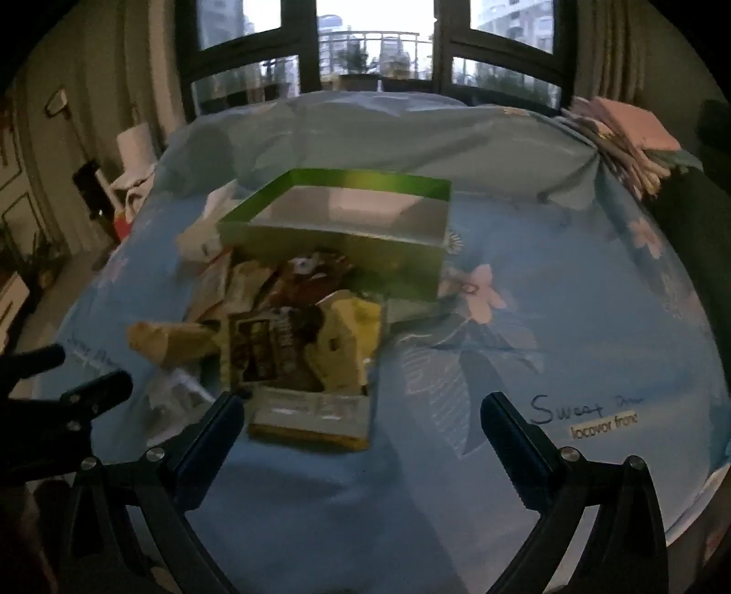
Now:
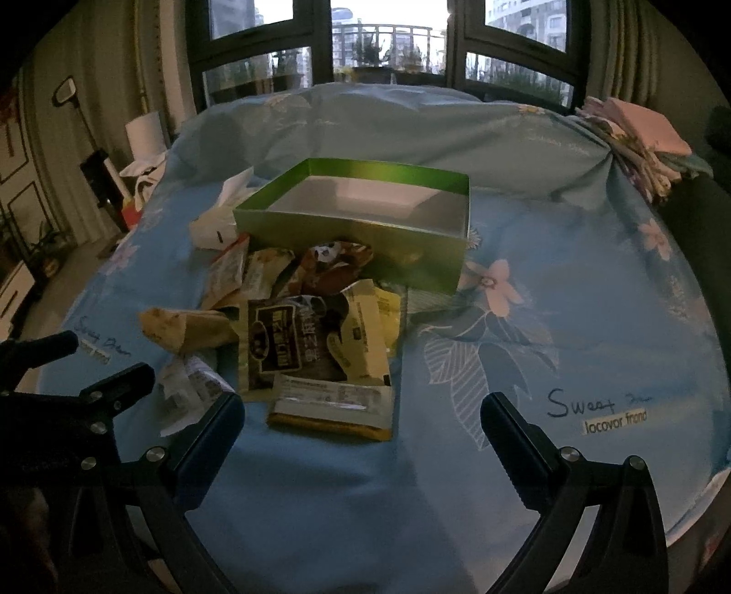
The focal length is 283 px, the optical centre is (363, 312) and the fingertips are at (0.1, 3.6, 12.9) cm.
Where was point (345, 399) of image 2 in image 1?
[322, 409]
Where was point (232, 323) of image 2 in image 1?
[214, 335]
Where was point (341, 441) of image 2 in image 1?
[319, 450]
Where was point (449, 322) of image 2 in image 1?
[429, 330]
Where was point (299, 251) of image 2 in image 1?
[280, 263]
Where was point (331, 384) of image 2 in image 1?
[309, 395]
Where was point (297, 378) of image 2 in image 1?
[275, 389]
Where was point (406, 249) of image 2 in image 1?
[386, 258]
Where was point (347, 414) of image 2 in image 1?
[325, 424]
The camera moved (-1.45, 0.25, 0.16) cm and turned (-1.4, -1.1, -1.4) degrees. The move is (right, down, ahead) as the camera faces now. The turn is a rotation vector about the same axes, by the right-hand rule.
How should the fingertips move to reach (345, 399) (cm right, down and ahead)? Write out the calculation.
In image 1: (322, 409)
Lens distortion: too large to triangulate
Depth by eye ≈ 19.7 cm
Right of the camera ≈ -1.3 cm
Down from the camera ≈ 6.3 cm
Offset = (right, down, depth) − fingertips = (-1.3, 6.3, 19.7) − (0.1, 3.6, 12.9) = (-1.4, 2.7, 6.8) cm
Between the fingers? no
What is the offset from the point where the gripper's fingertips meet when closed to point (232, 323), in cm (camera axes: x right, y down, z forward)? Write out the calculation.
In image 1: (214, 335)
Lens distortion: too large to triangulate
Depth by eye ≈ 22.8 cm
Right of the camera ≈ -11.4 cm
Down from the camera ≈ 0.9 cm
Offset = (right, down, depth) − fingertips = (-11.4, 0.9, 22.8) − (0.1, 3.6, 12.9) = (-11.5, -2.7, 9.9) cm
Between the fingers? no
